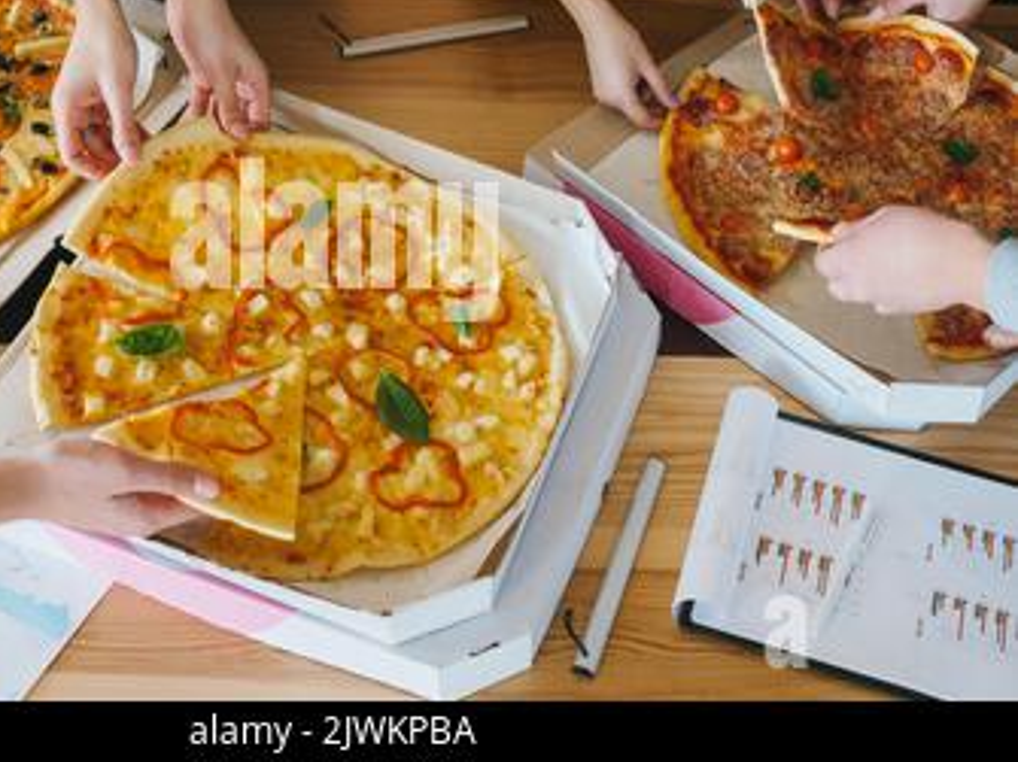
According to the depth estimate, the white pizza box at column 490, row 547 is 4.0ft from the camera.
